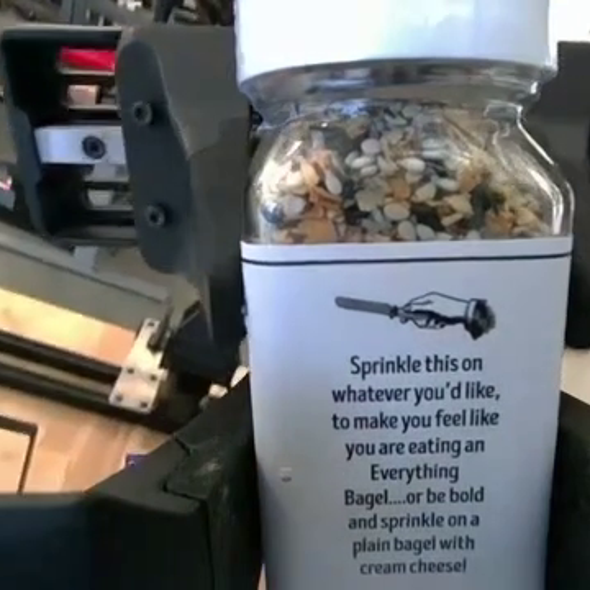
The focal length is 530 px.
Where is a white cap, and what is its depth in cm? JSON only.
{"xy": [295, 33], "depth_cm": 6.2}
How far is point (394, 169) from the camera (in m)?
0.063
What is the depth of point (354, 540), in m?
0.072
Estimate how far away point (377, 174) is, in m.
0.063
